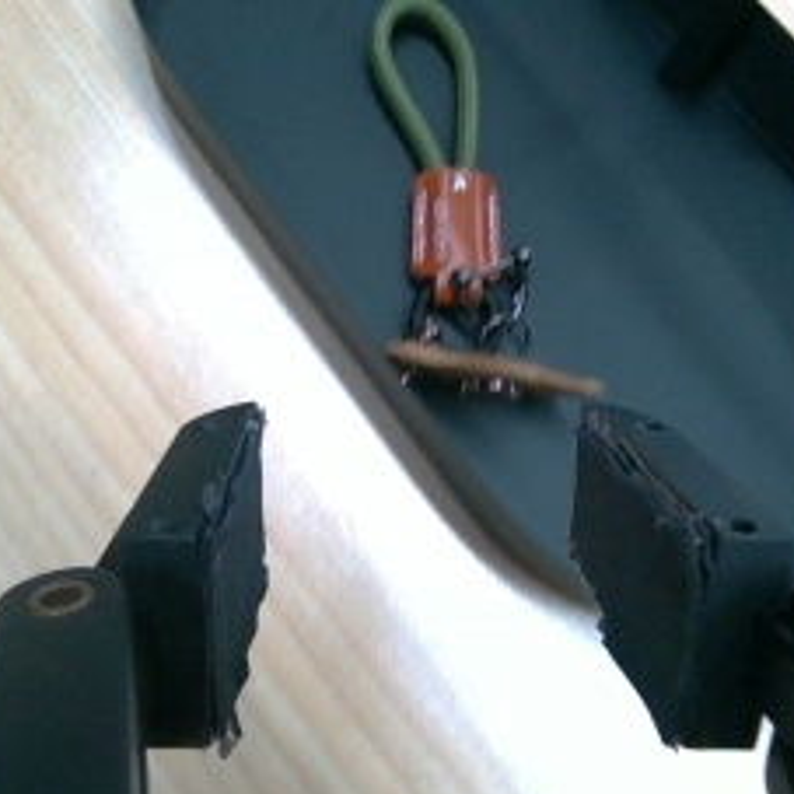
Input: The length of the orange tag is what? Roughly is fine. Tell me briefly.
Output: 4 cm.
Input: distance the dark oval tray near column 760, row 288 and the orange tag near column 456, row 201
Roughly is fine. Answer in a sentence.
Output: My estimate is 10 cm.
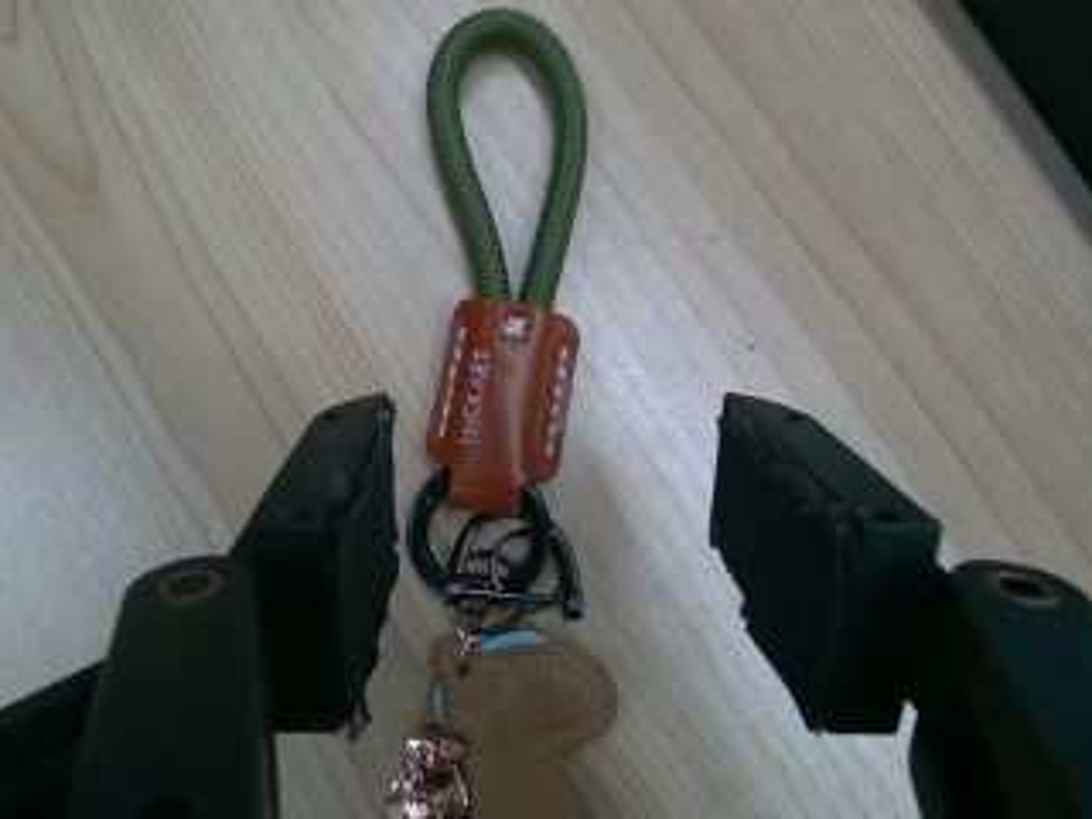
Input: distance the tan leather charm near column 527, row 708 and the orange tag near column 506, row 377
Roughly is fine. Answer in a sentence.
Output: My estimate is 6 cm.
